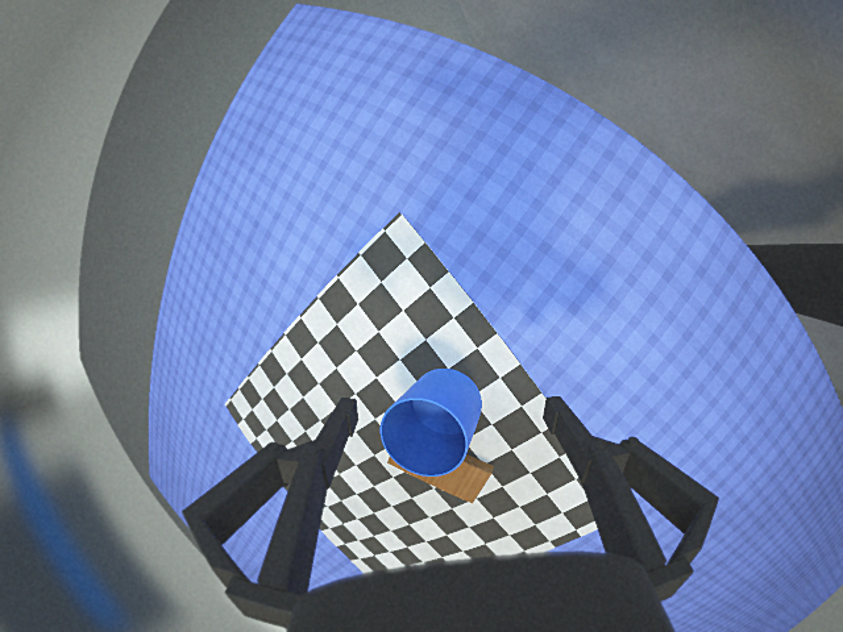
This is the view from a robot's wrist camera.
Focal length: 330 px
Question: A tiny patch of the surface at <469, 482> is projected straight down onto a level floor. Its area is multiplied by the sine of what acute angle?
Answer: about 90°

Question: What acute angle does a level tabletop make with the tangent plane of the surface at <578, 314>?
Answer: about 0°

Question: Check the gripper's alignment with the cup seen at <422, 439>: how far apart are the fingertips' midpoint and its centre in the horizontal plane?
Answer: about 44 millimetres

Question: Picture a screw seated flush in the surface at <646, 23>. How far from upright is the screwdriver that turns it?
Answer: about 90°

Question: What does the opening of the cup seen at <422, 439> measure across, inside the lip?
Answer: about 52 millimetres

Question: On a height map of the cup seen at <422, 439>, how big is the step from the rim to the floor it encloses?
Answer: about 53 millimetres

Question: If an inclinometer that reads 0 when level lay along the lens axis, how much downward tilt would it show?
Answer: about 69°

